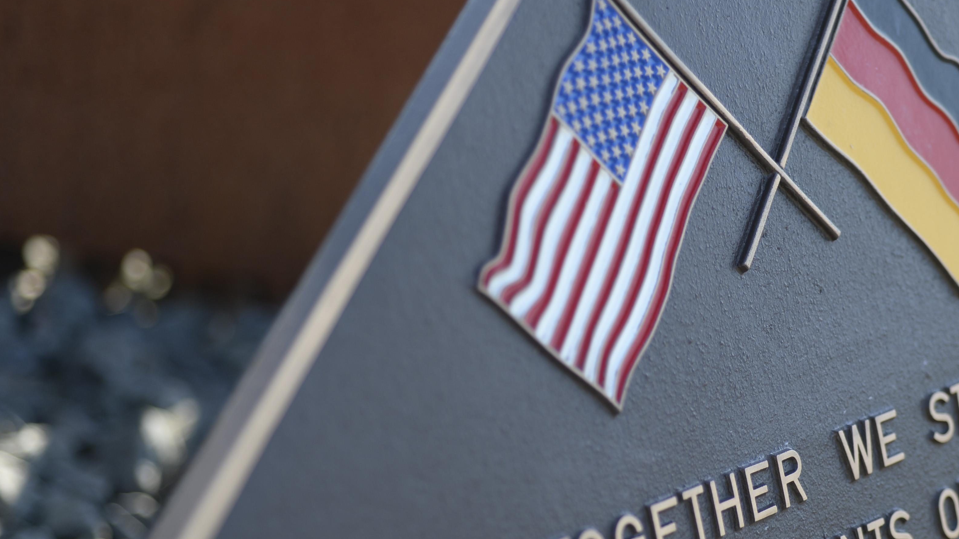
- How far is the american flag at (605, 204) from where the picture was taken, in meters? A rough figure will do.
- I'd estimate 0.37 m.
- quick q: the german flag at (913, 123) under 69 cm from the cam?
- Yes
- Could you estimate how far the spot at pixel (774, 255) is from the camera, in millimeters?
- Approximately 401 mm.
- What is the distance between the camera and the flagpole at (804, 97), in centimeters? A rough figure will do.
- That's 41 cm.
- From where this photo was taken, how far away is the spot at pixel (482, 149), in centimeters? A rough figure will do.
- Approximately 36 cm.
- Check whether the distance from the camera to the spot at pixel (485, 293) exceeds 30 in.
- No
